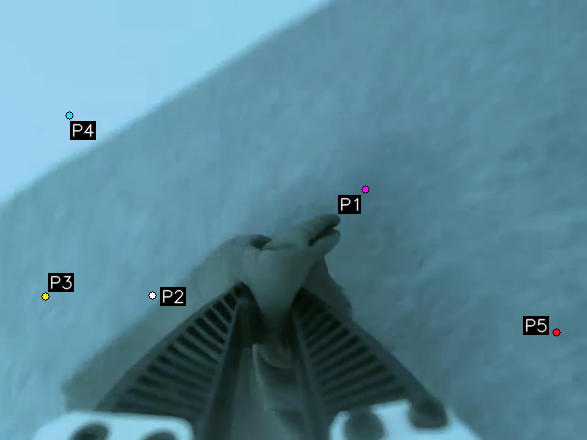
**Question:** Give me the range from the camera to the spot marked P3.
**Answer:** 13.5 inches

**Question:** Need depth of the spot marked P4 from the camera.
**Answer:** 15.5 inches

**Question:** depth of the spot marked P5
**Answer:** 11.5 inches

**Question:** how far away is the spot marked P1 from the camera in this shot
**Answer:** 13.0 inches

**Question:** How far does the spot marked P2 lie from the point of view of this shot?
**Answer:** 13.1 inches

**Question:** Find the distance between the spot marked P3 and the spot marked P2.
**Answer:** 3.6 inches

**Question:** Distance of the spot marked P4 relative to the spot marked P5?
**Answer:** 17.4 inches

